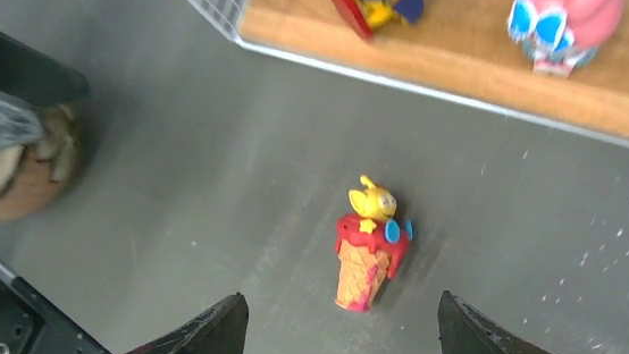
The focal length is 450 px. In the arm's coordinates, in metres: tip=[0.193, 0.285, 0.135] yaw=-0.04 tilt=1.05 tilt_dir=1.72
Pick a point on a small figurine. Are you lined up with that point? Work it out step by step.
Small figurine: at (570, 8)
Going straight down, the gripper lands at: (406, 306)
Error right in the picture ≈ 0.083 m
Error up in the picture ≈ 0.121 m
Picture right, in the arm's axes = (cos(yaw), sin(yaw)) = (cos(-0.04), sin(-0.04)) = (0.999, -0.040)
Picture up, in the arm's axes = (-sin(yaw), cos(yaw)) = (0.040, 0.999)
Move = error right · picture right + error up · picture up = 0.083 · (0.999, -0.040) + 0.121 · (0.040, 0.999) = (0.088, 0.118) m
New position = tip + move = (0.193, 0.285) + (0.088, 0.118) = (0.281, 0.403) m
Distance to move = √(0.088² + 0.118²) = 0.147 m
Lined up (within 0.02 m)? 0.147 ≥ 0.02, so no
